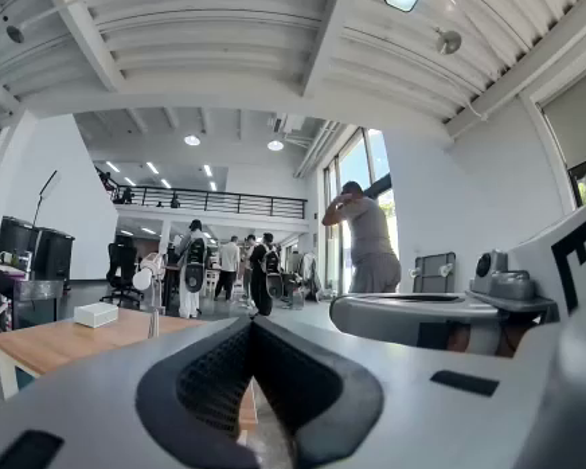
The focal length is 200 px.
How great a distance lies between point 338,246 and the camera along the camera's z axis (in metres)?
5.769

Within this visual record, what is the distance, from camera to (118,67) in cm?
108.6

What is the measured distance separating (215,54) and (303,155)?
21.705 ft

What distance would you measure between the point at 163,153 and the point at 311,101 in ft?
22.117

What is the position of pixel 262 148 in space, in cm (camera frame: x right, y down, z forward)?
(-107.5, -329.3, 725.3)

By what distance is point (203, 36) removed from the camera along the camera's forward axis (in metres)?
1.079

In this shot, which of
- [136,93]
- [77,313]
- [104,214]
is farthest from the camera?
[104,214]

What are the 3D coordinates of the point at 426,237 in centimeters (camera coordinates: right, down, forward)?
(181.2, 5.6, 260.8)

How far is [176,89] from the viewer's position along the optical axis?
1348 millimetres

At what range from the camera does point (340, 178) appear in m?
5.949

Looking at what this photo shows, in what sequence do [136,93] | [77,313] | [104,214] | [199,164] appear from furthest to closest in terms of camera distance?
[199,164], [104,214], [136,93], [77,313]

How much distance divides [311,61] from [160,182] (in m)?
7.393

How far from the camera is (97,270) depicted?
11.487 feet

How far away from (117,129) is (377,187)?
8.699 m

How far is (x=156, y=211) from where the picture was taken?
585.1cm

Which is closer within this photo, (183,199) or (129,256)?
(129,256)

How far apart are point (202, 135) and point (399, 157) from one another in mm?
6674

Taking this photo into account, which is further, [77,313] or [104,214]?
[104,214]

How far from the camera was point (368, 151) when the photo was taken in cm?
445.8

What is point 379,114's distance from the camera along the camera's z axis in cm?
186.6

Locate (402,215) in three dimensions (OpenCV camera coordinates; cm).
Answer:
(172.2, -27.2, 309.3)

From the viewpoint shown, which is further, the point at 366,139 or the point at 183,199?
the point at 183,199

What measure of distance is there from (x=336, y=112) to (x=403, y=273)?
2430mm
